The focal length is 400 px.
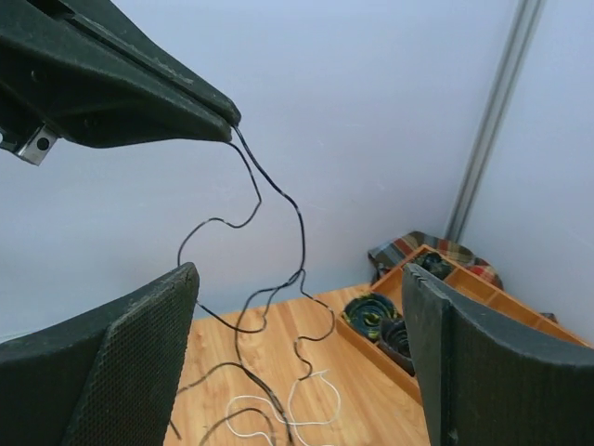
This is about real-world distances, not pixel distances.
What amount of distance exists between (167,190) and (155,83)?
518 millimetres

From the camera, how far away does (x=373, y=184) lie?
2.575 ft

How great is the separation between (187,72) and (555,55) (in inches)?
28.10

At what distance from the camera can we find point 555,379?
2.05 inches

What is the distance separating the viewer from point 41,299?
694mm

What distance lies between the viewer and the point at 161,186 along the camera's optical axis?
2.126 feet

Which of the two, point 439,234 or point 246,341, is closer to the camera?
point 246,341

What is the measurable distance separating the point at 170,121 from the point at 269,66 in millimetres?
462

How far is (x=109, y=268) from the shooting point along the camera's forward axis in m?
0.703

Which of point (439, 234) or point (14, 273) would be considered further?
point (439, 234)

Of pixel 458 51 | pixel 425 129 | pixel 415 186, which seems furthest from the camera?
pixel 415 186

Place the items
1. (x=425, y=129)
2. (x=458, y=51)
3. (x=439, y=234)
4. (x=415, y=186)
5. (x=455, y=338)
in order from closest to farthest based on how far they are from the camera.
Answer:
(x=455, y=338), (x=458, y=51), (x=425, y=129), (x=415, y=186), (x=439, y=234)

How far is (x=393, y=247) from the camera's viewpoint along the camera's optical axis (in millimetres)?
875

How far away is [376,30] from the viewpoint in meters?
0.614

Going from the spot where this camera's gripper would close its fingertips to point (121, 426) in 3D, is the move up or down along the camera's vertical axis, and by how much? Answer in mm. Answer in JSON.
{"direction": "down", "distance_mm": 27}

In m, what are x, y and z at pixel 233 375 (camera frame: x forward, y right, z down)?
(0.671, -0.105, 0.254)

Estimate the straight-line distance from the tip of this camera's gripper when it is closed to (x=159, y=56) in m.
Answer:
0.103

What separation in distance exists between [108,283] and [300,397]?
15.26 inches

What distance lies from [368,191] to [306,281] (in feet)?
0.787

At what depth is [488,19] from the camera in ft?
2.175

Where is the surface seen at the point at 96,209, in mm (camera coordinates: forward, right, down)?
(637, -313, -21)

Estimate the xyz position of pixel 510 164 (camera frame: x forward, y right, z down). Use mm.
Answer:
(760, 419, -114)

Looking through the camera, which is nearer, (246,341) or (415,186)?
(246,341)

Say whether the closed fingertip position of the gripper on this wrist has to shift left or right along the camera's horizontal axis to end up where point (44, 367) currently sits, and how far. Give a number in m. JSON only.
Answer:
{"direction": "left", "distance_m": 0.042}

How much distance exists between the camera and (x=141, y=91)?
15.9 centimetres

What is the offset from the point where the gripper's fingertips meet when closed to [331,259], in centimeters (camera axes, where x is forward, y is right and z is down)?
(71.5, 7.5, 6.0)

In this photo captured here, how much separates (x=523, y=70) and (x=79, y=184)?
776 millimetres
